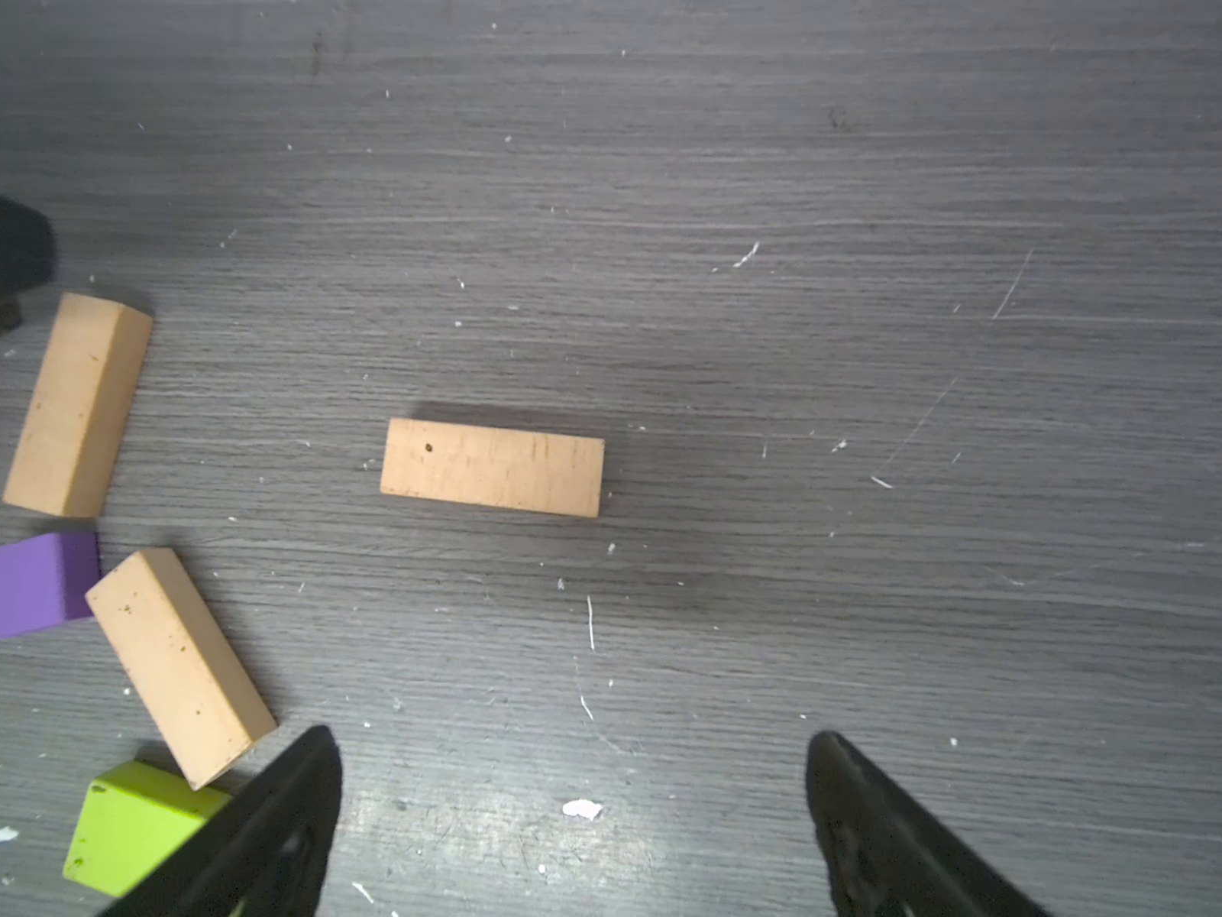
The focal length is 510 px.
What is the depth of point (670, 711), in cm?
17.2
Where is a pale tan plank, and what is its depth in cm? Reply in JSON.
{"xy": [68, 447], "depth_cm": 18.4}
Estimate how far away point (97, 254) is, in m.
0.21
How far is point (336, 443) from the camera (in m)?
0.19
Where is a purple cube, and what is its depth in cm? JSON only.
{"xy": [43, 571], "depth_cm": 18.0}
